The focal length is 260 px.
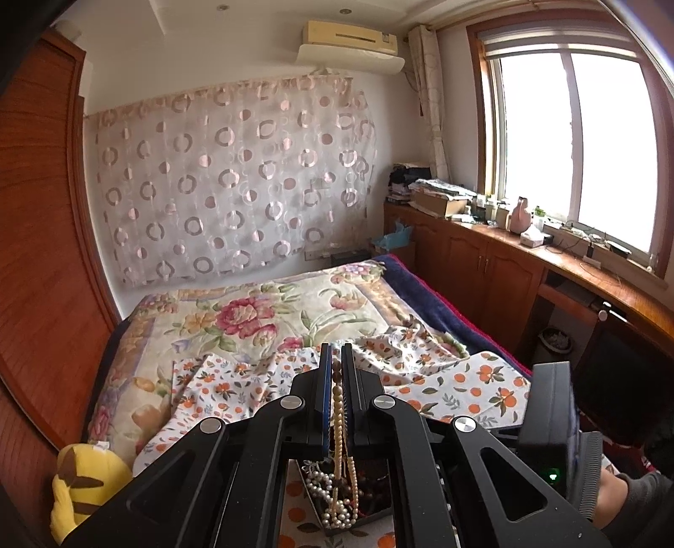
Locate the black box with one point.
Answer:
(374, 516)

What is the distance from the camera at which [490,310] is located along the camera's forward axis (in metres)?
1.39

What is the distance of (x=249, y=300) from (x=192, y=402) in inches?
25.04

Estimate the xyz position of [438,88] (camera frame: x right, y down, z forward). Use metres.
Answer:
(0.836, -1.631, 1.544)

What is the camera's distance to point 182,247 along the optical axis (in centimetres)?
172.9

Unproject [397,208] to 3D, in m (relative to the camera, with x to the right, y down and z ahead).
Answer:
(0.512, -0.658, 2.057)

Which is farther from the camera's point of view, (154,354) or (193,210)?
(193,210)

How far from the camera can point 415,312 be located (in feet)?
3.55

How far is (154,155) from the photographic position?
1.35 meters

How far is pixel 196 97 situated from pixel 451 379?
84.42 inches

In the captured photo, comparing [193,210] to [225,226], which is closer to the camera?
[193,210]

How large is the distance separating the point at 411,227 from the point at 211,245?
5.127 feet

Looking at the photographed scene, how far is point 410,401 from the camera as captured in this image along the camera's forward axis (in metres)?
0.38

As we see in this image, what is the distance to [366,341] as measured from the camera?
35.54 inches

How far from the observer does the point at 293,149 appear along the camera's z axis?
1748mm

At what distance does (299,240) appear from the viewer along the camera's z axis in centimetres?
209.0

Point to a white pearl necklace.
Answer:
[338,417]

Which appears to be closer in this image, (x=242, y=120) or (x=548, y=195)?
(x=548, y=195)

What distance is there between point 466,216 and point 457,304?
608 millimetres
